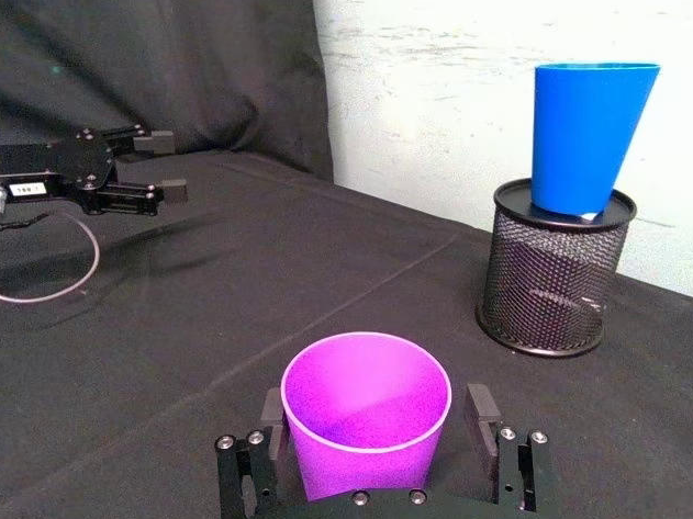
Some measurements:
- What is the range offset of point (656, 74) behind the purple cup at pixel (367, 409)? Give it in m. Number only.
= 0.045
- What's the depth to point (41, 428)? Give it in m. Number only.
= 0.251
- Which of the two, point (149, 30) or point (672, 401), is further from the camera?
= point (149, 30)
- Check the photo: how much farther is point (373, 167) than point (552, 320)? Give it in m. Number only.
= 0.680
